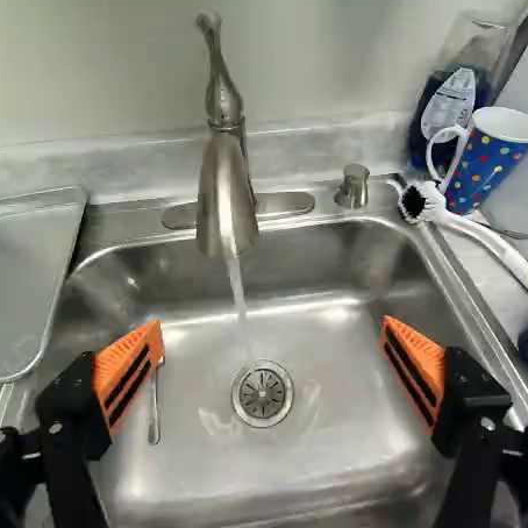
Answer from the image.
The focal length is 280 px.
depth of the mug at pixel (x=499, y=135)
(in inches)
13.8 inches
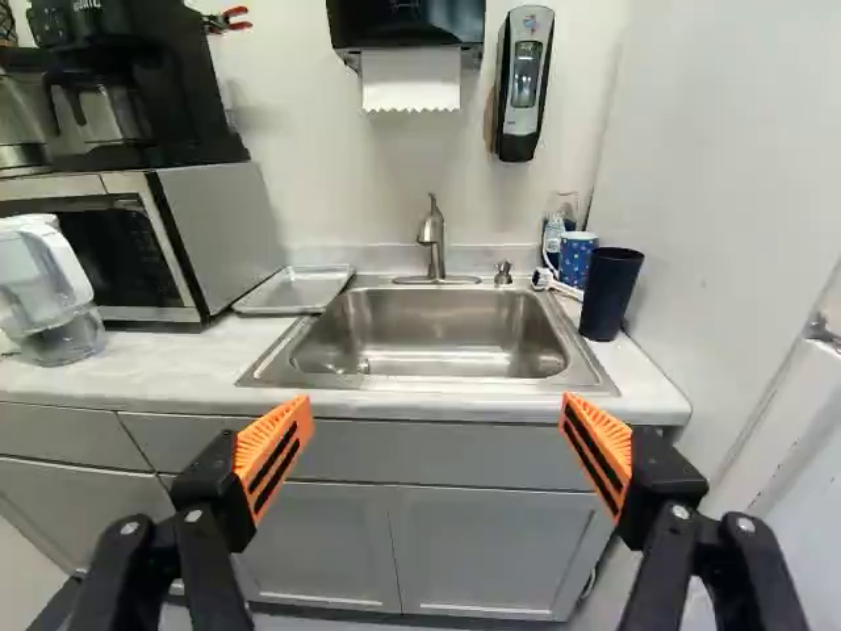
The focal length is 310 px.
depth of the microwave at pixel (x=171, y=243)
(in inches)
23.1 inches
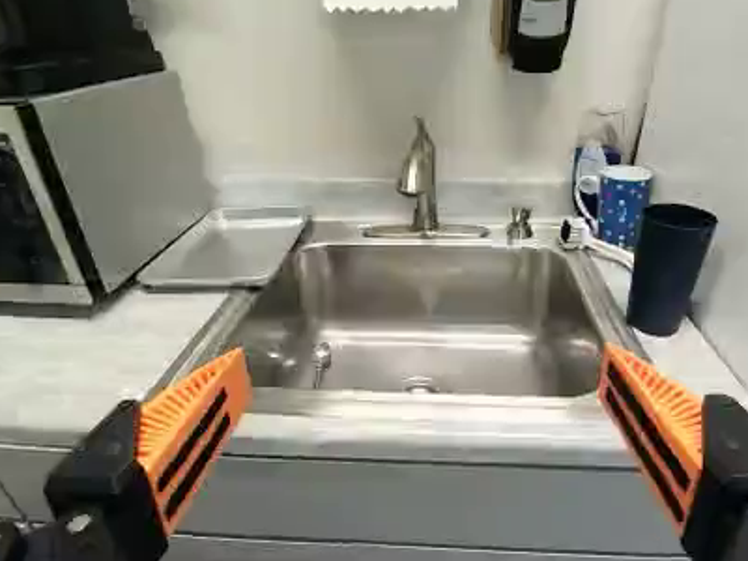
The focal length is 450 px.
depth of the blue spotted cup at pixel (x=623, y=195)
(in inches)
31.5 inches
